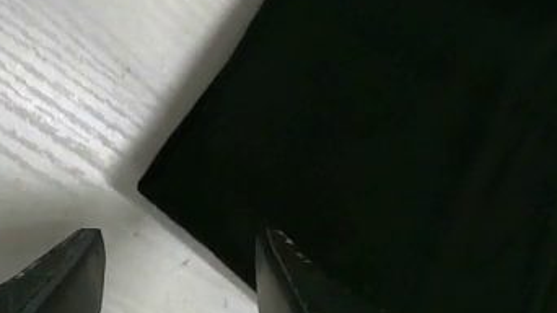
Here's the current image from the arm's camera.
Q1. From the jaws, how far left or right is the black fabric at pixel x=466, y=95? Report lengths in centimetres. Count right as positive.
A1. 10.6

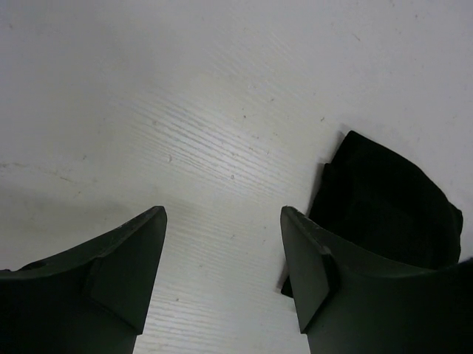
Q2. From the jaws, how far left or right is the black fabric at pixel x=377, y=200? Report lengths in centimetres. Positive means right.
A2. 14.0

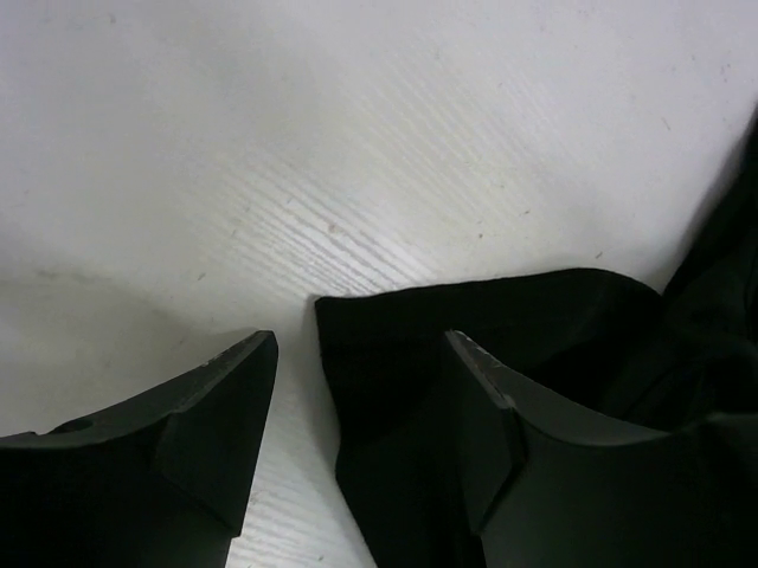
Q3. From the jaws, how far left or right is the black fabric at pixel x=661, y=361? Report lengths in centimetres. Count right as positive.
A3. 14.5

